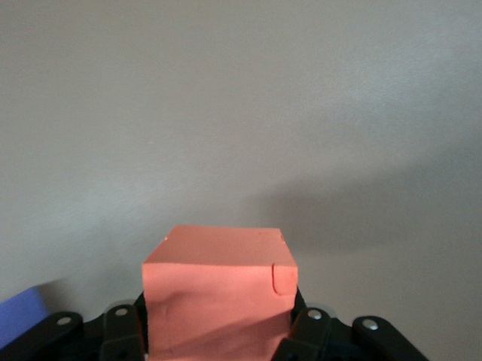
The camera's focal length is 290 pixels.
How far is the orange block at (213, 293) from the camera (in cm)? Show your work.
Actual span ≈ 6.0 cm
Opposite edges: (144, 293), (295, 293)
Span in the image = 295 - 144 = 151 px
Distance = focal length · actual span / span in the image = 290 · 6.0 / 151 = 11.5 cm
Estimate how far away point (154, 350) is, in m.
0.12
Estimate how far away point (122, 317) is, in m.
0.11
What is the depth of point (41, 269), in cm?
28.2
